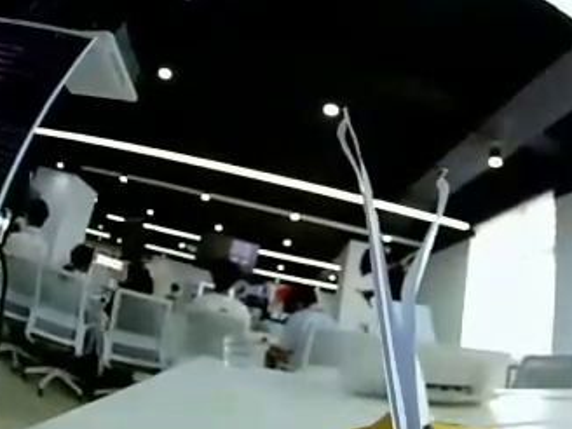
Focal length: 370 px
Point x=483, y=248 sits 172 in from the camera.
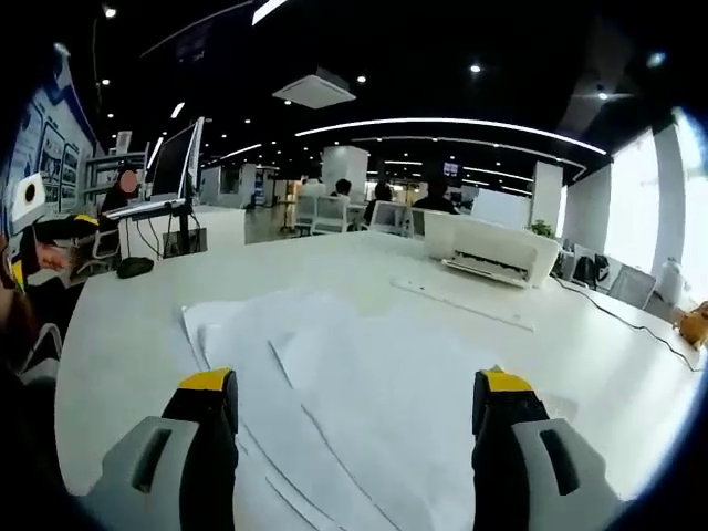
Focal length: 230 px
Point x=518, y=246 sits 21 in from the camera.
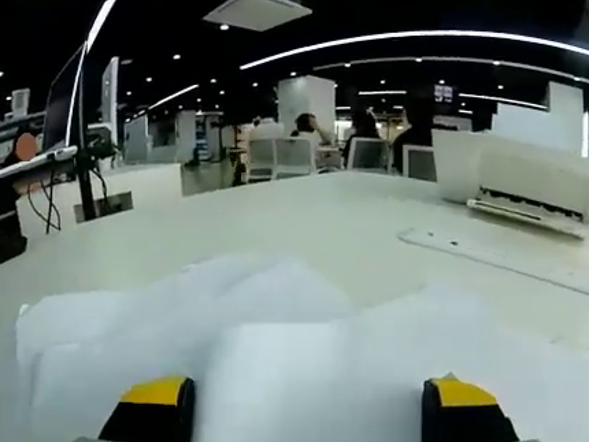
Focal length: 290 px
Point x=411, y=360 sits 5 in from the camera.
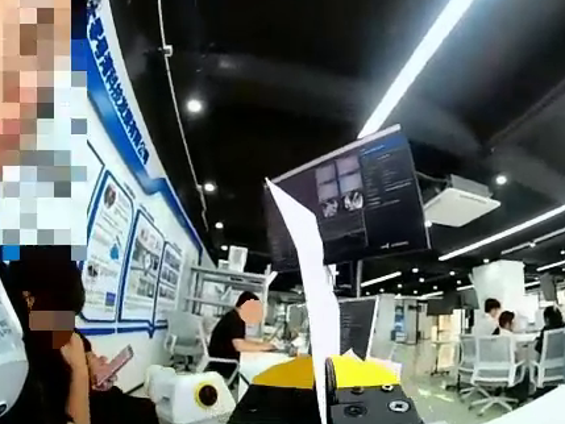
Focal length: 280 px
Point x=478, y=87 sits 71 in from the camera.
